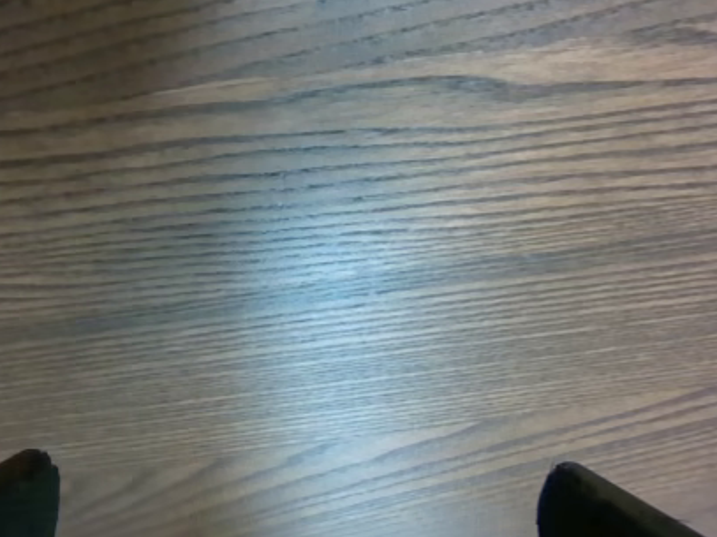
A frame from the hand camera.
Report the depth value at pixel (x=354, y=254). Answer in cm. Roughly is fine.

20

Report the depth value at pixel (x=0, y=372). Answer in cm. Roughly is fine.

20

Report the depth value at pixel (x=148, y=335). Answer in cm. Roughly is fine.

20

Report the depth value at pixel (x=103, y=404). Answer in cm. Roughly is fine.

22

Report the depth value at pixel (x=557, y=71). Answer in cm. Roughly is fine.

17

